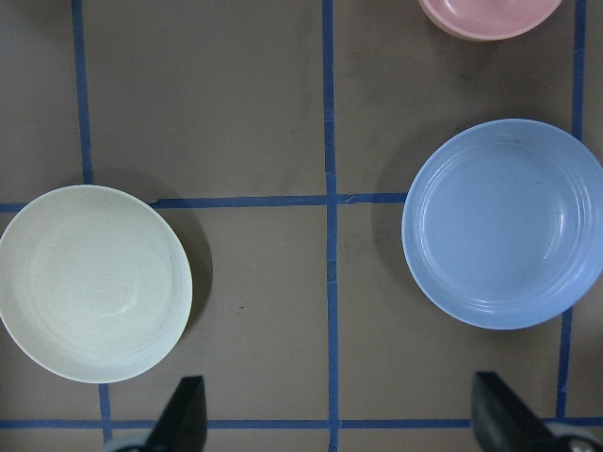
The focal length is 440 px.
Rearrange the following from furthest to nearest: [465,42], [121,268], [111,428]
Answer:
[111,428]
[121,268]
[465,42]

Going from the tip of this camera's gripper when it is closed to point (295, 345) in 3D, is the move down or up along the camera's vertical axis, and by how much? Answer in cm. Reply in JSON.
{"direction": "down", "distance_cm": 6.8}

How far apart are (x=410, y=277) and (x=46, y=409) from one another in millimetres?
421

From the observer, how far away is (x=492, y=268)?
0.440m

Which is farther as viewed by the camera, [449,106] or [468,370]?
[468,370]

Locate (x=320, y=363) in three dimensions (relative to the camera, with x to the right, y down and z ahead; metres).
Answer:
(0.018, 0.146, 0.462)

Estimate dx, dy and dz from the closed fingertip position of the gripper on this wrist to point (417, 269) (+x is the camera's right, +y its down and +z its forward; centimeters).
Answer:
(10.0, -1.5, 26.8)

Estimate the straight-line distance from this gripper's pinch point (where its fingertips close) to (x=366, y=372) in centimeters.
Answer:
32.1

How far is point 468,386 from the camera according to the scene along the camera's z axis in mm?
460

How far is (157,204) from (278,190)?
12.5 centimetres

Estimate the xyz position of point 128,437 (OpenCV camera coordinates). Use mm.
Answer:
(-192, 233, 480)

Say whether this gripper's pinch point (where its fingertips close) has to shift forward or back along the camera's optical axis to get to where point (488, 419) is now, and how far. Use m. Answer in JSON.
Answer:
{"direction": "back", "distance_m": 0.026}

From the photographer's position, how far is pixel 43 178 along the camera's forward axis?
45.0 centimetres

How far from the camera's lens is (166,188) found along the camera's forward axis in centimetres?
44.6

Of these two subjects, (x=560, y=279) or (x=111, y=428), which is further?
(x=111, y=428)

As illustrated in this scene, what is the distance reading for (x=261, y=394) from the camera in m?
0.468

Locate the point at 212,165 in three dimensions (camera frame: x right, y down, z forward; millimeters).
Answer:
(-92, -61, 442)

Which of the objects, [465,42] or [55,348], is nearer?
[465,42]

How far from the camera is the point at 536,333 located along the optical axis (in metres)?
0.452

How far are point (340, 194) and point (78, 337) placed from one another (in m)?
0.312

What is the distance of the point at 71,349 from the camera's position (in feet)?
1.502

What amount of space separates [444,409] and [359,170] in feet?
0.877

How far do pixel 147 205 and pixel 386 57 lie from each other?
27.1 cm

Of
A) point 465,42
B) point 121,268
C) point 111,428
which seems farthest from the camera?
point 111,428

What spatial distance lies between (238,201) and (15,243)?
8.87 inches

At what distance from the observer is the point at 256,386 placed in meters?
0.467

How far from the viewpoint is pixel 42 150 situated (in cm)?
44.6
